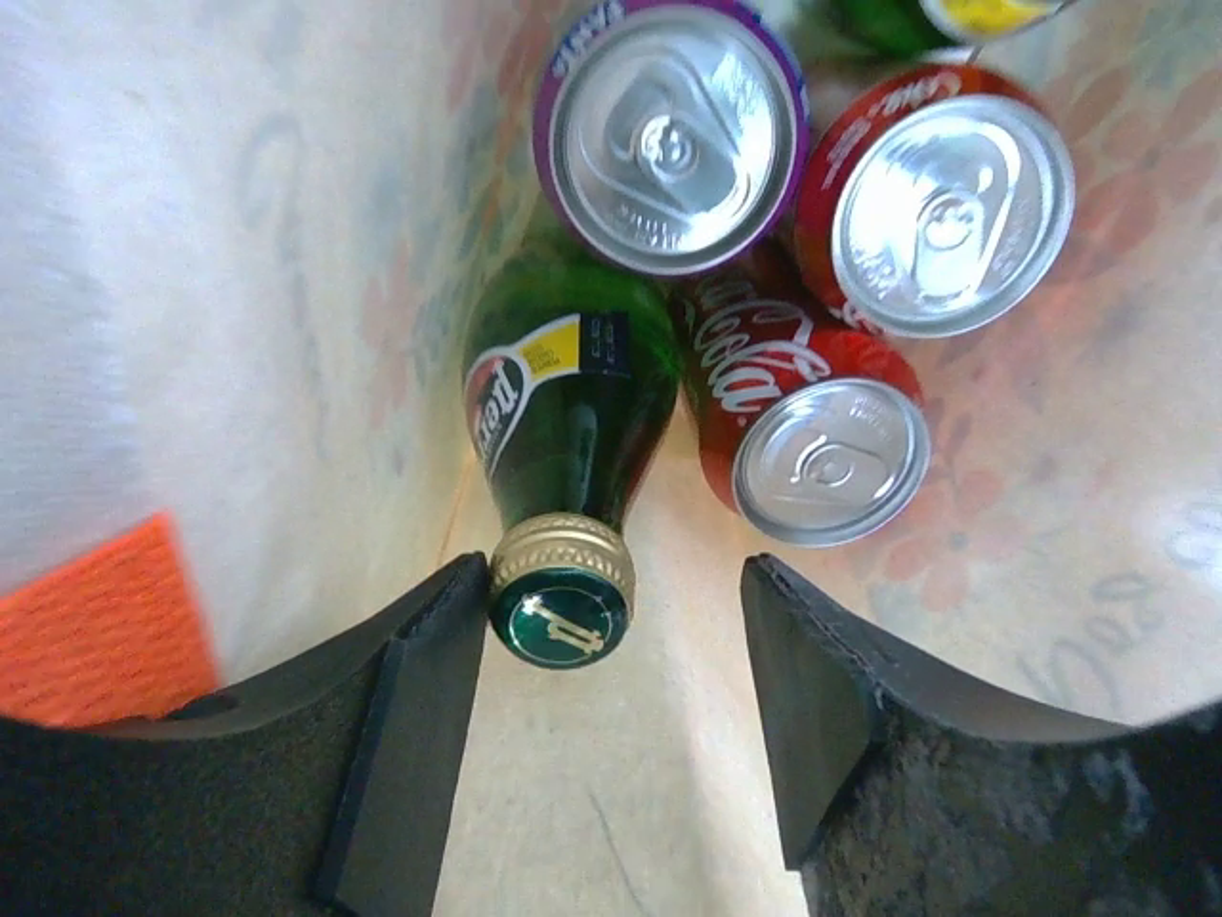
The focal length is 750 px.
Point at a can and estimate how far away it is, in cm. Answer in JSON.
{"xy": [673, 119], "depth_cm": 16.0}
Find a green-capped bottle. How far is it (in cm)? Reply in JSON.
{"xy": [569, 362], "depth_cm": 16.7}
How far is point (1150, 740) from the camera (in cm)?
4.1
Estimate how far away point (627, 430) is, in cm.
16.4
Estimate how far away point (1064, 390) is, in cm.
18.4
